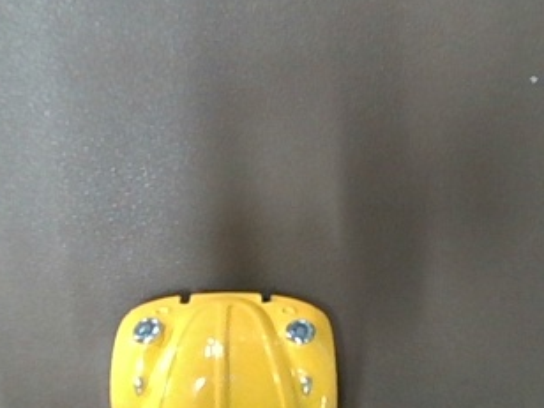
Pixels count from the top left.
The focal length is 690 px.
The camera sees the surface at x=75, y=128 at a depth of 146 millimetres.
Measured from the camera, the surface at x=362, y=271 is 154 millimetres away.
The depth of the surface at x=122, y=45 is 144 millimetres.
